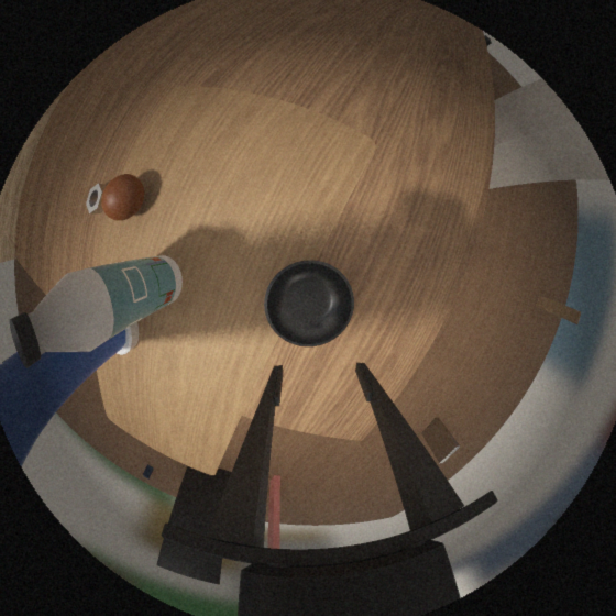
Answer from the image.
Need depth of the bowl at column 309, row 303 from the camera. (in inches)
8.6
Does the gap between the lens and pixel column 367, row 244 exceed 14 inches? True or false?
false
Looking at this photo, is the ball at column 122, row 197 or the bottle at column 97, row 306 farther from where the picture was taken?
ball
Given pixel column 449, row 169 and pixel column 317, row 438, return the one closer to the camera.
pixel column 449, row 169
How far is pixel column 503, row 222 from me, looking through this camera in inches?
40.7
